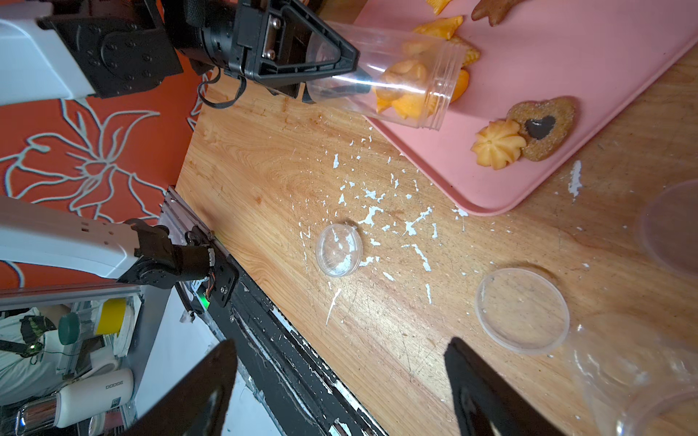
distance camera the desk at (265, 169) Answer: 44.4 cm
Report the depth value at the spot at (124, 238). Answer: 36.9 cm
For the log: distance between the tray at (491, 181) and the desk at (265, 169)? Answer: 35.5 cm
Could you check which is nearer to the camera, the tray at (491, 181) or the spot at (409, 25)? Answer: the tray at (491, 181)
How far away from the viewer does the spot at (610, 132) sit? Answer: 19.6 cm
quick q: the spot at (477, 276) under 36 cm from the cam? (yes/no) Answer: yes
